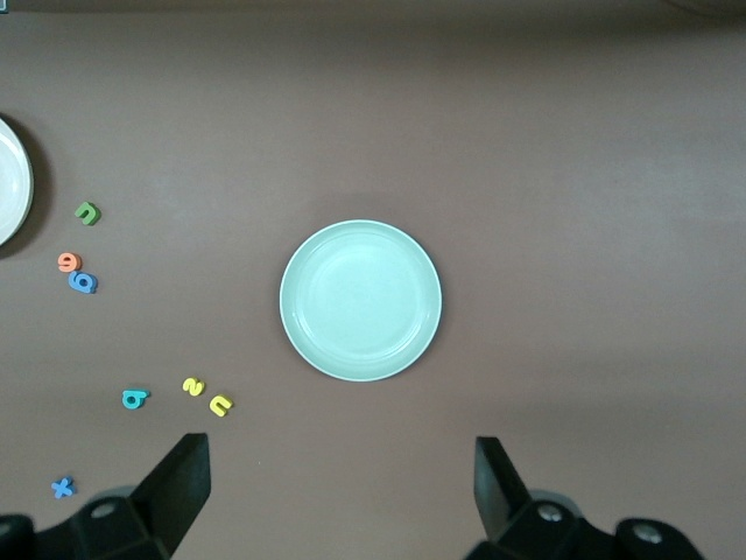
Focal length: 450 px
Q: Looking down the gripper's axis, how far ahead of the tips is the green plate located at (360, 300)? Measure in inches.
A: roughly 16.2 inches
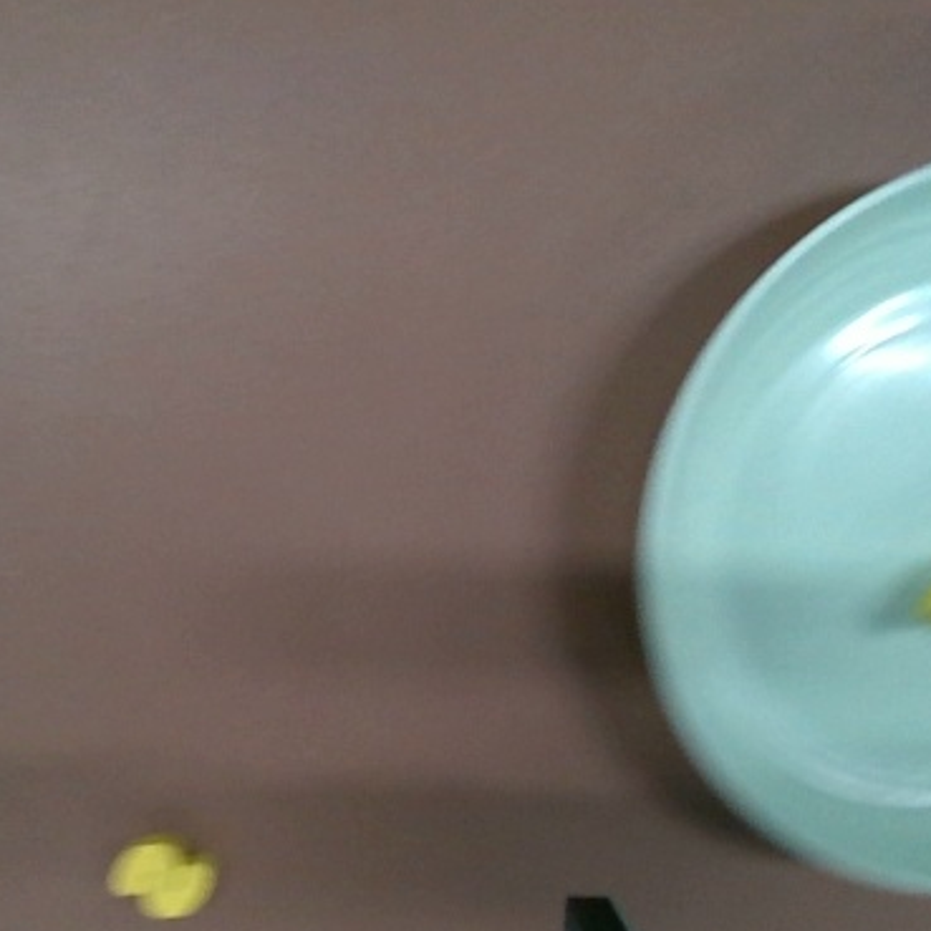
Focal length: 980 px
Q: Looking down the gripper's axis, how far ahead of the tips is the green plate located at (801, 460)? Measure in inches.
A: roughly 4.5 inches
